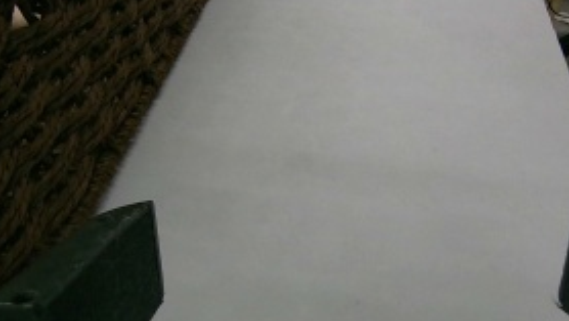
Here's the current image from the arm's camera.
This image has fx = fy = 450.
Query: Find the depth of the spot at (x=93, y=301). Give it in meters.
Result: ~0.070 meters
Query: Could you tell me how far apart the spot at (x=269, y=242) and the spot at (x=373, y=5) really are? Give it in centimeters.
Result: ~20.0 centimeters
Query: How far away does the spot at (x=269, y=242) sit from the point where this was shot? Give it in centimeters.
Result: ~19.1 centimeters
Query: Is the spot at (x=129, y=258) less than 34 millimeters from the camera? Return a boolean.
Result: False
